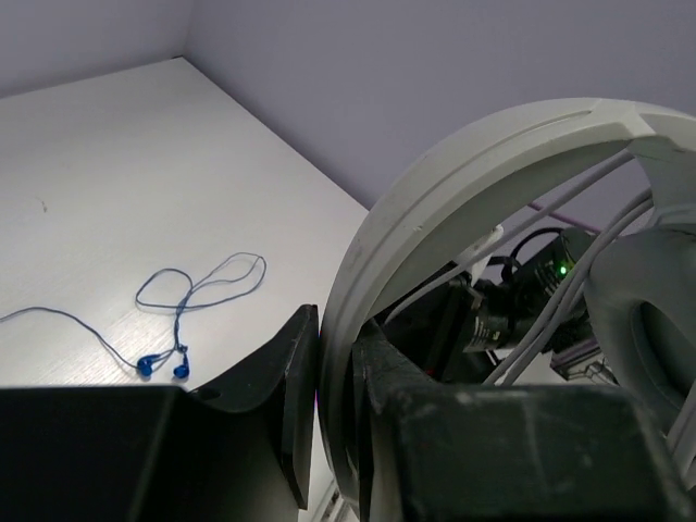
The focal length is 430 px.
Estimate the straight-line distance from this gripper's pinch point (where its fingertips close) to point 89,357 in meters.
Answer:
0.44

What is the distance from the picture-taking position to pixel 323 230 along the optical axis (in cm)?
78.1

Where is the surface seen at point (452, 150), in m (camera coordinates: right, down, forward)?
(0.026, -0.029, 0.107)

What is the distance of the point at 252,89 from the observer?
87.0cm

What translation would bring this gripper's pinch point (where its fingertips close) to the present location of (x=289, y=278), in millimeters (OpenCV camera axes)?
(-91, 2, 526)

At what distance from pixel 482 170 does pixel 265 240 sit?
24.45 inches

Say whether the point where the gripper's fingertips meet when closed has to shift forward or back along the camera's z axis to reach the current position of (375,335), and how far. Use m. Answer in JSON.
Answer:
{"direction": "back", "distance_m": 0.038}

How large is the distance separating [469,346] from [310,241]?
1.507 feet

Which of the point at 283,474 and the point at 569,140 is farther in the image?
the point at 569,140

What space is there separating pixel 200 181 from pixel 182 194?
0.159 ft

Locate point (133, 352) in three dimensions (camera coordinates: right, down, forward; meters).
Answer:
(-0.256, 0.101, 0.496)

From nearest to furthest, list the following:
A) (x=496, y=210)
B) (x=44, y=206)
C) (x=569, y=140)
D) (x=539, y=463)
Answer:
(x=539, y=463), (x=569, y=140), (x=496, y=210), (x=44, y=206)

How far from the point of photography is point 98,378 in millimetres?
463

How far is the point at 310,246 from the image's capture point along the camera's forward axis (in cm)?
73.9

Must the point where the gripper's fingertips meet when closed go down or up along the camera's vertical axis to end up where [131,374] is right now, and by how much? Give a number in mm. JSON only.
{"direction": "down", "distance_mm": 106}

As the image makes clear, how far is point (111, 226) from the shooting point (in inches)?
22.70

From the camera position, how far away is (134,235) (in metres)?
0.59

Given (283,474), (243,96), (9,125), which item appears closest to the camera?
(283,474)

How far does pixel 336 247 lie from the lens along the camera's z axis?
77.1 cm

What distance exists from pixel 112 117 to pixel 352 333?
74.3 cm

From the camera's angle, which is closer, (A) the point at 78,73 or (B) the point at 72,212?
(B) the point at 72,212

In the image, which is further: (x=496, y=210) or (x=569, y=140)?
(x=496, y=210)

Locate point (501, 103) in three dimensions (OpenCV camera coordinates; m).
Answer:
(0.245, -0.266, 0.688)

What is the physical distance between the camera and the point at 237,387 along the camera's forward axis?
0.255ft

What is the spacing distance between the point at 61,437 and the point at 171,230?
2.099 feet

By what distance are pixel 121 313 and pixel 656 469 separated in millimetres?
573

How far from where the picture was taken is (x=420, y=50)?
0.70 metres
